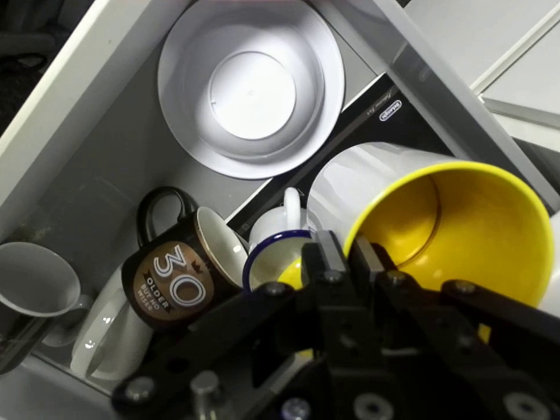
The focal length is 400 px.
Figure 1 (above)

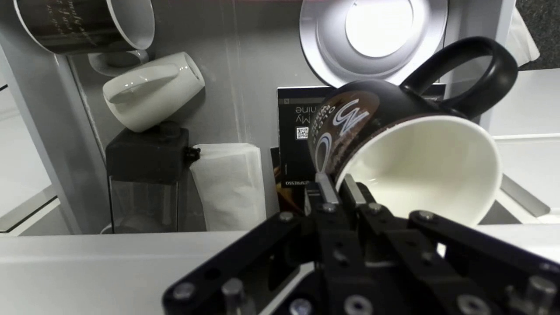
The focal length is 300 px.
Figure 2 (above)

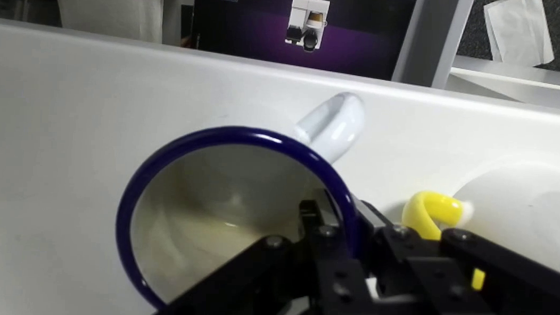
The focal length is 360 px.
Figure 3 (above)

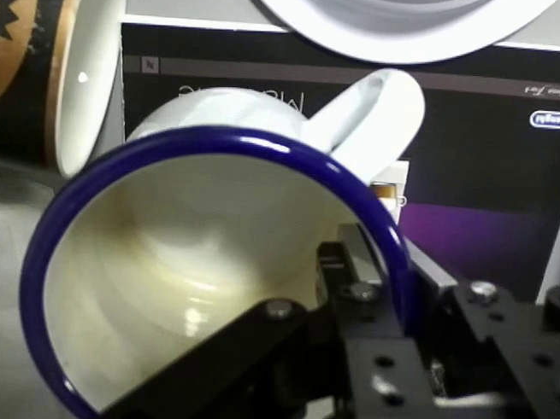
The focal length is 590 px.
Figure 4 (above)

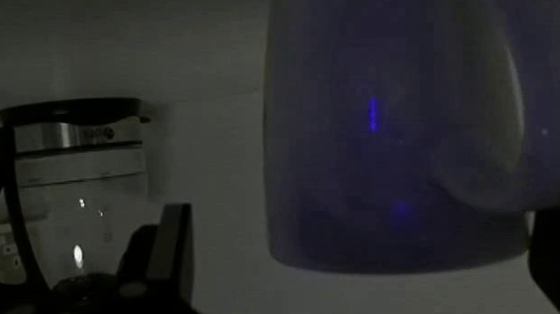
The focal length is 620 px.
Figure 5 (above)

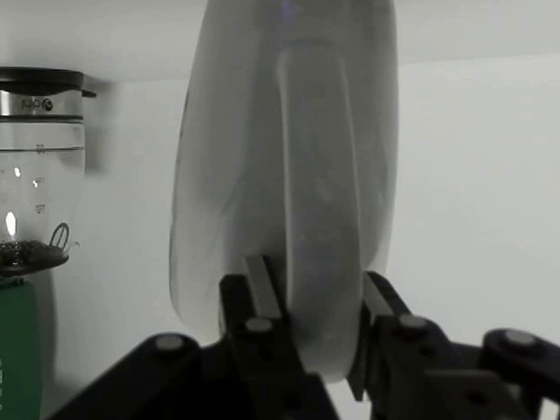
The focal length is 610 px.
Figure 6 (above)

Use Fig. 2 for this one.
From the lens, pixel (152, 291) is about 286 mm away.
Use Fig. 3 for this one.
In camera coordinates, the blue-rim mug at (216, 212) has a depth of 199 mm.
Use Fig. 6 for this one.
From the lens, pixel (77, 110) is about 686 mm away.
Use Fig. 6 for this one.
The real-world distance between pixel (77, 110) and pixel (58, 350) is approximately 488 mm.
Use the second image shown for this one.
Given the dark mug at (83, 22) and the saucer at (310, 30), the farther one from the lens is the saucer.
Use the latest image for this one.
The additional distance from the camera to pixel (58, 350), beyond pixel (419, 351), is 865 mm.
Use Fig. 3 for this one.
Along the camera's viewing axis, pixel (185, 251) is 186 mm out.
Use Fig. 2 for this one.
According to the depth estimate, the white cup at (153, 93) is 342 mm from the camera.
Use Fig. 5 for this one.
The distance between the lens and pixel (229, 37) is 386 mm.
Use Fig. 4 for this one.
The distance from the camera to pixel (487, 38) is 247 mm.
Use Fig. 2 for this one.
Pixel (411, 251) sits 91 mm from the camera.
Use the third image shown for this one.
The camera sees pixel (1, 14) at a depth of 321 mm.
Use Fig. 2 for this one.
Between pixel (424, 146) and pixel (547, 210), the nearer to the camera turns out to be pixel (424, 146).
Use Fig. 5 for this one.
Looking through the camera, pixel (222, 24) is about 346 mm away.
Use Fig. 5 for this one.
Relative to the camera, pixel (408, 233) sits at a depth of 143 mm.
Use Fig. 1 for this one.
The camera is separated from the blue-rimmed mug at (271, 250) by 339 mm.
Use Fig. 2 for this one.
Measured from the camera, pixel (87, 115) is 429 mm away.
